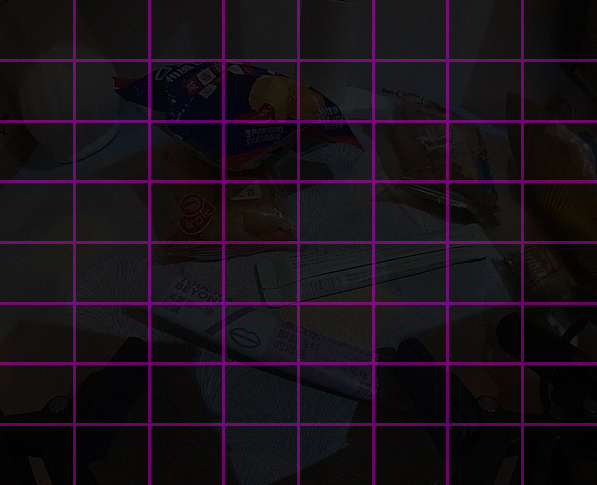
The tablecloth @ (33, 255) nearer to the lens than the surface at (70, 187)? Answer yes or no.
yes
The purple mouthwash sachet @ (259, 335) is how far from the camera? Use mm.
101 millimetres
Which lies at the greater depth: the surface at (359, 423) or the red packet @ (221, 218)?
the red packet @ (221, 218)
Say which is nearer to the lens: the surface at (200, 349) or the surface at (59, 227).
the surface at (200, 349)
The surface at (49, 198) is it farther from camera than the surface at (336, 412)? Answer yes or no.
yes
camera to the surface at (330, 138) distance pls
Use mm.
125 millimetres
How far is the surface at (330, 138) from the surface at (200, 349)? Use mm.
106 millimetres
